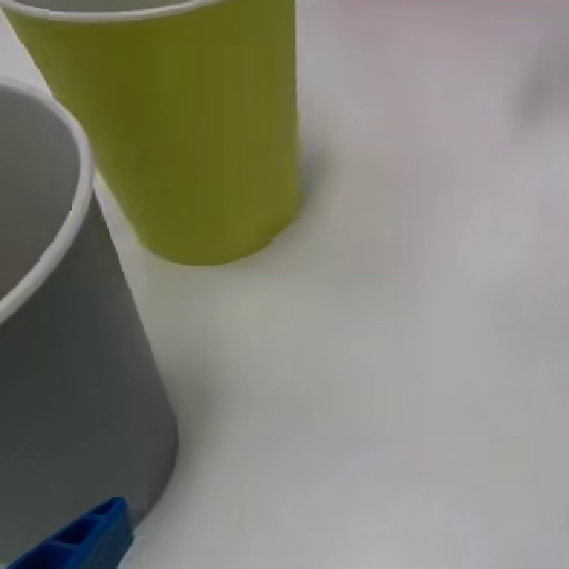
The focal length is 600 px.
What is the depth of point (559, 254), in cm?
50.8
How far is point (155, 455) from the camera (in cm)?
37.0
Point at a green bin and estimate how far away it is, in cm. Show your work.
Location: (184, 80)
Edges: (42, 73), (294, 73)
Apparent size = 294 − 42 = 252 px
Physical size ≈ 16.8 cm
Depth = focal length × physical size / apparent size = 600 × 16.8 / 252 = 40.0 cm
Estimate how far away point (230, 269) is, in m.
0.512
